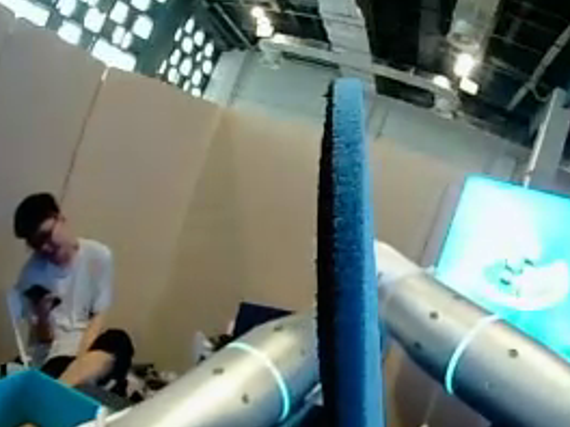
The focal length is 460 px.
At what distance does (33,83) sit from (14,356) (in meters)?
1.443

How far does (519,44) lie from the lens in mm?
5792

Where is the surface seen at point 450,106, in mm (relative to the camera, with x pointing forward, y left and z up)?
(7453, -2745, 1957)

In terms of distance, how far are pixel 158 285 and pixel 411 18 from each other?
5432 millimetres

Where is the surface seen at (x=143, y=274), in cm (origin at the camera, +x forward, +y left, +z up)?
(279.8, 90.5, -35.1)

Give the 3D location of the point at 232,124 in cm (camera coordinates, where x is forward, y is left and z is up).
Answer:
(289.8, 34.8, 58.1)

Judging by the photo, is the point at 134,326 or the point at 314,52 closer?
the point at 134,326

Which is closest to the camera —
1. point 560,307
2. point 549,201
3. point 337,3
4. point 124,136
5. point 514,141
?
point 560,307

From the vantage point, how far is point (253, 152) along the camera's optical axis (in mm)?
2797

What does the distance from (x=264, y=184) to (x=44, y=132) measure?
4.325 feet

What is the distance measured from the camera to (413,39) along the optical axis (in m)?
6.714

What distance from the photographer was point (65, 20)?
4.903 metres

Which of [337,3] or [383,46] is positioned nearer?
[337,3]

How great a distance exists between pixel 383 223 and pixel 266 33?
6.406 metres

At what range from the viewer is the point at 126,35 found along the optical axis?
6.010 m

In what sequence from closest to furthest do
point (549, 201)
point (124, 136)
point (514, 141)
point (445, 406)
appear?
point (549, 201) → point (445, 406) → point (124, 136) → point (514, 141)

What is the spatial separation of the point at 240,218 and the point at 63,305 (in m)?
1.239

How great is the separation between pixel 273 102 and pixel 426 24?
3064mm

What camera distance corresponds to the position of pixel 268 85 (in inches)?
322.98

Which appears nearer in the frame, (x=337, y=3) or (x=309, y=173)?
(x=309, y=173)

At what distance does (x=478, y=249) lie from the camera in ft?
6.282

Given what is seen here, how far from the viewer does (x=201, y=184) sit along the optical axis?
290.8 cm

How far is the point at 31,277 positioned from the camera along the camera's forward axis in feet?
5.569
